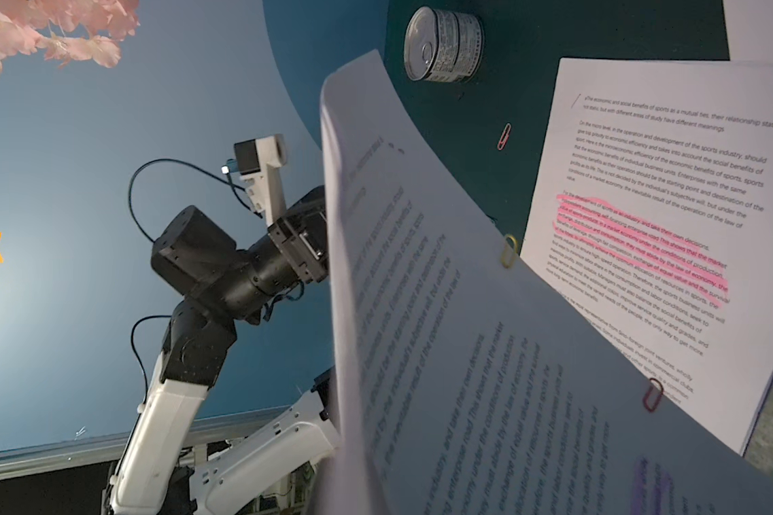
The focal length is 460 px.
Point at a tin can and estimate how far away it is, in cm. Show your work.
Pixel: (446, 37)
Opposite edges: (405, 42), (482, 47)
Size in the image = √((482 − 405)² + (47 − 42)²) = 77 px
Real size ≈ 9.0 cm
Depth = focal length × real size / size in the image = 460 × 9.0 / 77 = 53.8 cm
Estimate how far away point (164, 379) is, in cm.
49.9
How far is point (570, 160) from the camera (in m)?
0.41
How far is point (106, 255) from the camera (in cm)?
78.3
